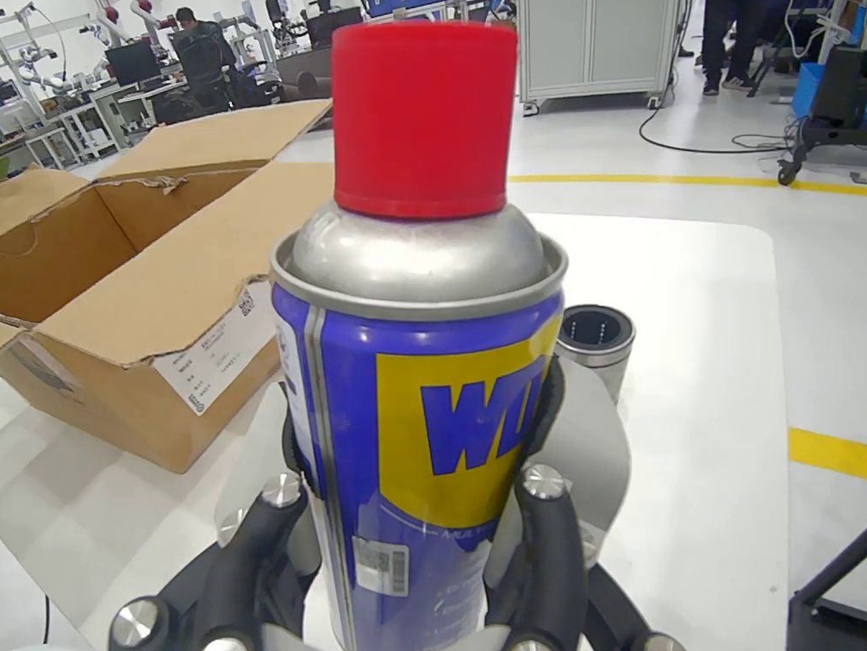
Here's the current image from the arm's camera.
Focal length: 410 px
### If you measured straight from the red cap at pixel (424, 95) to the box at pixel (118, 300) with a ruler, what would you get?
9 inches

### How do the red cap at pixel (424, 95) and the box at pixel (118, 300) compare, which is closer to the camera?
The red cap

### From where this photo was taken, how far away is the spray can at pixel (416, 297)?
3 inches

### Would the red cap at pixel (424, 95) go between two walls 0.5 inches apart? Return a boolean.
False

